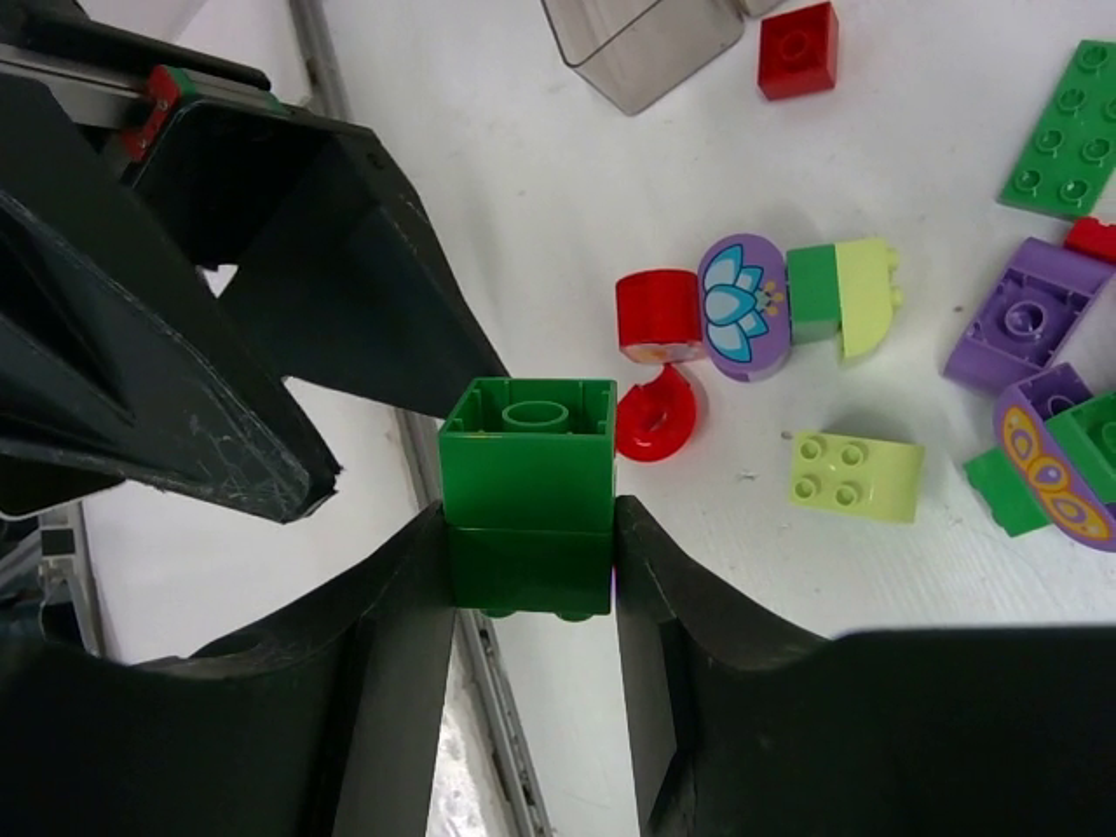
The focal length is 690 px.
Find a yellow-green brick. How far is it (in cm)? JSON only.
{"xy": [853, 473], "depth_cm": 27.2}
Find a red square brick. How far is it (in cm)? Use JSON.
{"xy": [799, 51], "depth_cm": 31.1}
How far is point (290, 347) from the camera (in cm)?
18.1
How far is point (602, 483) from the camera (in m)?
0.122
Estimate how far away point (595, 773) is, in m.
0.374
